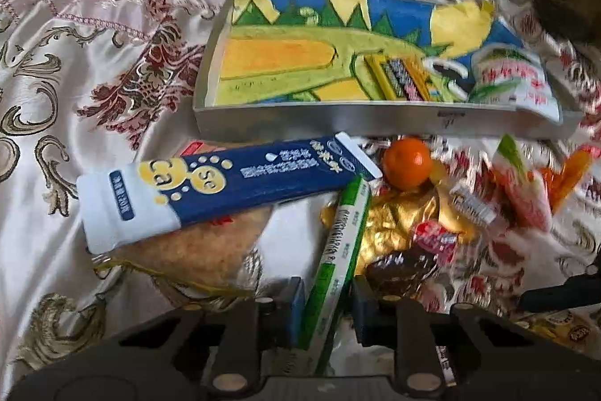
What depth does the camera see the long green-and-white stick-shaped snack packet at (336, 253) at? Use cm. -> 16.8
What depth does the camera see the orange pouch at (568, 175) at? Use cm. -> 22.1
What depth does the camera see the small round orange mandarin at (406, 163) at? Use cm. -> 20.8
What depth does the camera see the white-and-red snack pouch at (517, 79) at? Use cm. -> 25.0
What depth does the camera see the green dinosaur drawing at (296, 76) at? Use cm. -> 28.6
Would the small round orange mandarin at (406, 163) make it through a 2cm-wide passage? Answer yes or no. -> No
